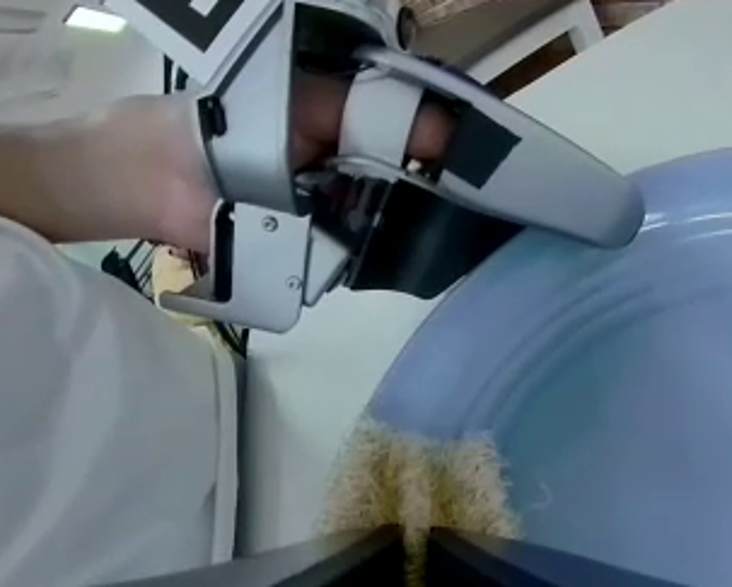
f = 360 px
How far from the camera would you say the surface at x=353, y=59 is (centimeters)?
9.4 centimeters.
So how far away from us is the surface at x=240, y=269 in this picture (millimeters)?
130 millimeters.
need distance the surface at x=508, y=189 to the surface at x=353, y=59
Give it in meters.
0.055 meters.
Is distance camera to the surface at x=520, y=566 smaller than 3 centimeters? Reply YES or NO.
NO.
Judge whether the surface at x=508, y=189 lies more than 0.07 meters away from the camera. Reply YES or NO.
YES.
